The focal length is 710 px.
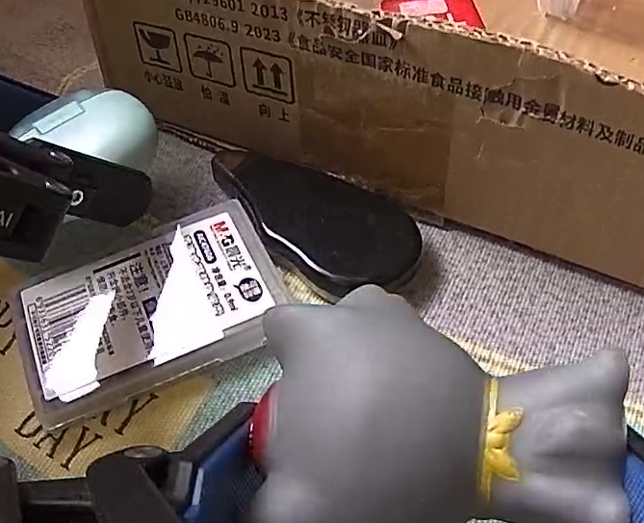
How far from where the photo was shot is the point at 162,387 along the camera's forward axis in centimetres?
21.7

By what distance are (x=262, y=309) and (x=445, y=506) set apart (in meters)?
0.115

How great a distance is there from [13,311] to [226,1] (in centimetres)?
12.3

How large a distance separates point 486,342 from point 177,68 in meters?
0.148

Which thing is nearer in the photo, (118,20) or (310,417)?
(310,417)

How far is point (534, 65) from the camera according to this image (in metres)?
0.183

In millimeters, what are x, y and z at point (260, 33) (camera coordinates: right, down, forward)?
(-21, -73, 224)

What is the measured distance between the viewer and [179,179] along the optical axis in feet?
0.898

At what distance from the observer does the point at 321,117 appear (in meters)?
0.240

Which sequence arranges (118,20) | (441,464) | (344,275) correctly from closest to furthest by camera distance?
1. (441,464)
2. (344,275)
3. (118,20)

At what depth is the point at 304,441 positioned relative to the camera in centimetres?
11.6

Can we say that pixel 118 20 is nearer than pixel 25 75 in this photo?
Yes

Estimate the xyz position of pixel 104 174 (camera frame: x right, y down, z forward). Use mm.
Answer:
(-65, -25, 207)

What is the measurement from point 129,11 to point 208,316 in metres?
0.117

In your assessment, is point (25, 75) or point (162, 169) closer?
point (162, 169)

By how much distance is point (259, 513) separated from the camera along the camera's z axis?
0.114 m

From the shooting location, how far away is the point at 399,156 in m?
0.234

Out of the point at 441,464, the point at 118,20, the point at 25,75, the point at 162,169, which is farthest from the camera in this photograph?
the point at 25,75

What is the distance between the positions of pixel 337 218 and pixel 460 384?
0.424ft

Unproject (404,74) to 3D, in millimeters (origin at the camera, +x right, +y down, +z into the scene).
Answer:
(24, -56, 208)

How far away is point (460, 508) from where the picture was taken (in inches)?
4.53

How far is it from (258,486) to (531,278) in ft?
0.471

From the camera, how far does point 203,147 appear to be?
28.2 centimetres
